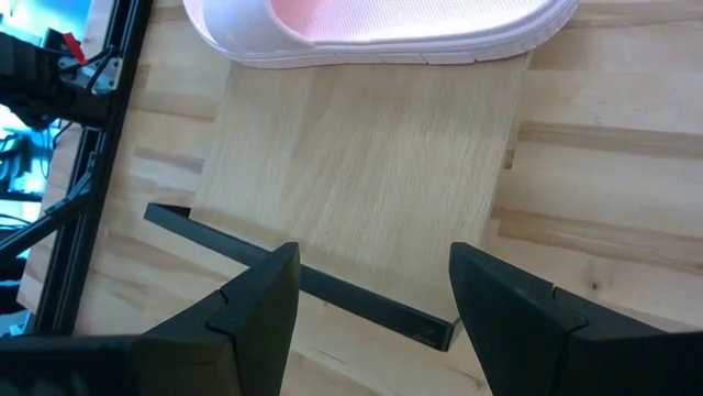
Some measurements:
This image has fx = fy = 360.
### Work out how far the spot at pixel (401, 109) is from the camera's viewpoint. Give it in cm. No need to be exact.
19 centimeters

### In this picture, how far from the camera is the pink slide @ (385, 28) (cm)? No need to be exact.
19 centimeters

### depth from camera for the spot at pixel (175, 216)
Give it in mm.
222 millimeters

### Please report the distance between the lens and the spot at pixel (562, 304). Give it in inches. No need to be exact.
3 inches

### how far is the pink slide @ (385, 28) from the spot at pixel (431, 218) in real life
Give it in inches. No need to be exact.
4 inches

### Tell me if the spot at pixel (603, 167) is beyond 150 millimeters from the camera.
yep

